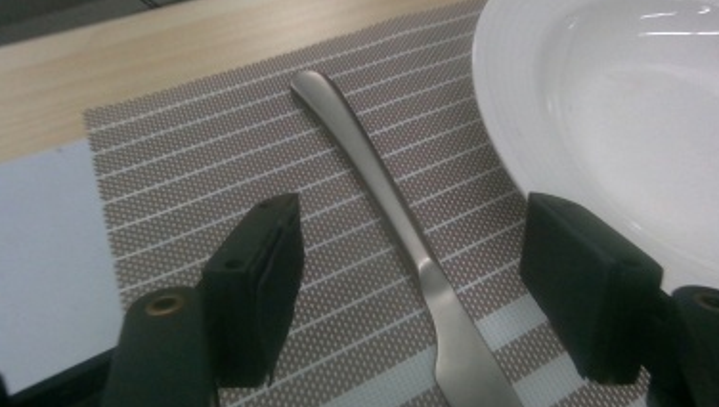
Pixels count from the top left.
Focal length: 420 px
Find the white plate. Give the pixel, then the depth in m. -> (x=656, y=111), 0.185 m
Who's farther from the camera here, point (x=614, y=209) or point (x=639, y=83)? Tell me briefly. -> Probably point (x=639, y=83).
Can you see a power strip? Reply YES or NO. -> NO
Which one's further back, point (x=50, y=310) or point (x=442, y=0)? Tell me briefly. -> Point (x=442, y=0), by depth.
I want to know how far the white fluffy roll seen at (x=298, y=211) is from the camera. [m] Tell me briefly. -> There isn't a white fluffy roll in this view.
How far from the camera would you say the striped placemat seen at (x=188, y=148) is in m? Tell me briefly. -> About 0.175 m from the camera.
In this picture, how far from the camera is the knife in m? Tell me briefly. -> 0.157 m, roughly.
